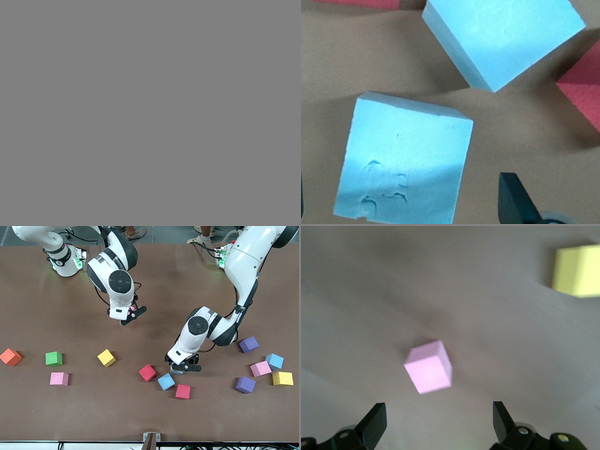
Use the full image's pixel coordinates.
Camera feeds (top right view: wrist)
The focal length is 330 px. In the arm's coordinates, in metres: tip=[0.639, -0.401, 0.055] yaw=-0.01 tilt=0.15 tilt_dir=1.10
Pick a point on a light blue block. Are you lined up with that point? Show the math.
Light blue block: at (403, 162)
Spot straight below the gripper: (400, 191)
Offset right in the picture ≈ 0.002 m
Offset up in the picture ≈ 0.016 m
Picture right, in the arm's axes = (cos(yaw), sin(yaw)) = (cos(-0.01), sin(-0.01)) = (1.000, -0.010)
Picture up, in the arm's axes = (-sin(yaw), cos(yaw)) = (0.010, 1.000)
Move = offset right · picture right + offset up · picture up = 0.002 · (1.000, -0.010) + 0.016 · (0.010, 1.000) = (0.002, 0.016) m
Goal = tip + move = (0.639, -0.401) + (0.002, 0.016) = (0.641, -0.385) m
Distance to move = √(0.002² + 0.016²) = 0.016 m
Lined up (within 0.02 m)? 0.016 < 0.02, so yes
